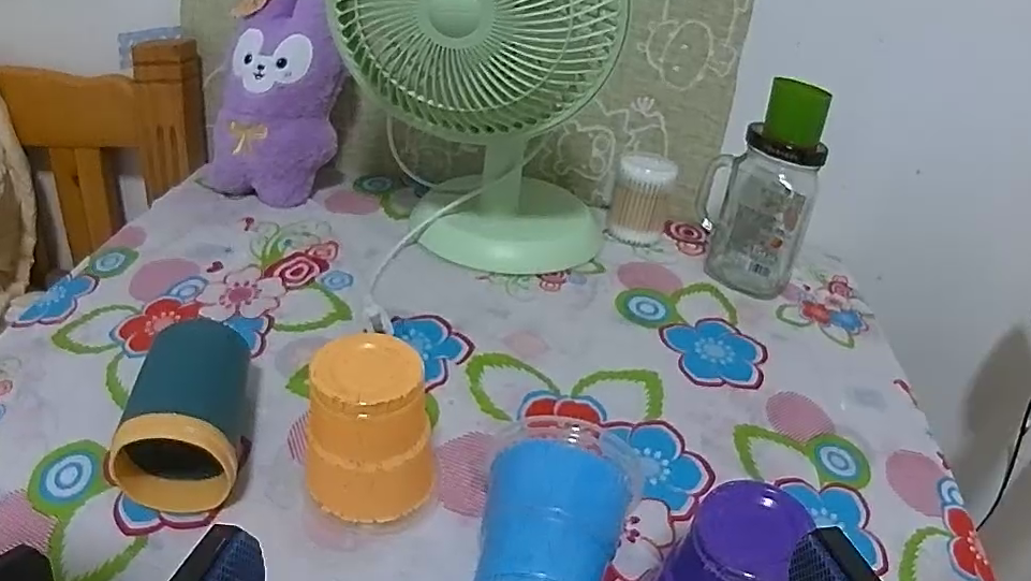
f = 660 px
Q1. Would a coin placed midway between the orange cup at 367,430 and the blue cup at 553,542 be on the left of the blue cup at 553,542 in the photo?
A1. yes

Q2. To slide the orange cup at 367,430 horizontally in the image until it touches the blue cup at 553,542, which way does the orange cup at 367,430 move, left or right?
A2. right

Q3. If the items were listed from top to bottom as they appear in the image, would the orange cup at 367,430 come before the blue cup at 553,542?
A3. yes

